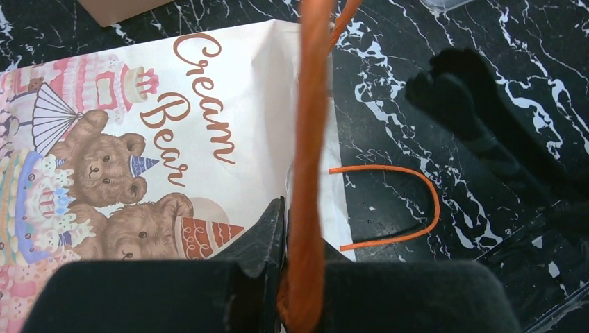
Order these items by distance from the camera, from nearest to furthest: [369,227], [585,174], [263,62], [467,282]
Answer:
1. [467,282]
2. [585,174]
3. [369,227]
4. [263,62]

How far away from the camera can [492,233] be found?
301mm

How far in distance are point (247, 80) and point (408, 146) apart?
19.3 cm

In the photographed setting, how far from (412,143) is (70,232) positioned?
0.358 meters

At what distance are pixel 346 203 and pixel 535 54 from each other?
11.06 inches

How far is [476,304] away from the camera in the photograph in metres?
0.032

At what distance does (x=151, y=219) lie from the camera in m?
0.299

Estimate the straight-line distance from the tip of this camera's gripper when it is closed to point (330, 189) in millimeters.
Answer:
159

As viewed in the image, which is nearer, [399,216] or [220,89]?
[399,216]

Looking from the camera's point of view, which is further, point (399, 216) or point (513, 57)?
point (513, 57)

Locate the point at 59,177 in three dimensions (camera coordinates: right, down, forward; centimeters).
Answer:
(-24.3, 0.9, 31.4)

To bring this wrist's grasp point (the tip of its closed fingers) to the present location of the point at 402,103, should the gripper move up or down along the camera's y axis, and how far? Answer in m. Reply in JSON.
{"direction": "up", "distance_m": 0.089}

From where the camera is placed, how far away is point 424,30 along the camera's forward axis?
1.108ft

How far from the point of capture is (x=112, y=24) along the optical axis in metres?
0.324

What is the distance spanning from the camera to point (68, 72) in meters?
0.326

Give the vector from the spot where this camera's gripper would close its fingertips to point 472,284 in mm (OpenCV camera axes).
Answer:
(23, -6, -116)

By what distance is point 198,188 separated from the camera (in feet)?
1.030

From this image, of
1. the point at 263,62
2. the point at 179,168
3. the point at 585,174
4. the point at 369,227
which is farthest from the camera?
the point at 263,62

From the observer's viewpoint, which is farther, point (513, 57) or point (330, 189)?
point (513, 57)

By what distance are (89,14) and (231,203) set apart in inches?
10.25

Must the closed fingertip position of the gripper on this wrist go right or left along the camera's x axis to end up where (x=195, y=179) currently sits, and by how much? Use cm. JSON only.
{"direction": "left", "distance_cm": 9.7}

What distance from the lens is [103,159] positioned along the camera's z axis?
1.047 ft

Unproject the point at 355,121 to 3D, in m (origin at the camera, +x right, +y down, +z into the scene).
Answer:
(0.070, -0.051, 0.316)

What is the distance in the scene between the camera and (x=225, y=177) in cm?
31.9

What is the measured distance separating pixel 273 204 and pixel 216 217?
183 millimetres

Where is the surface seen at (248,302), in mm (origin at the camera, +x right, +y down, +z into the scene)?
(-7, 22, 50)

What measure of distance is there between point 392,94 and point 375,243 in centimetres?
15.8
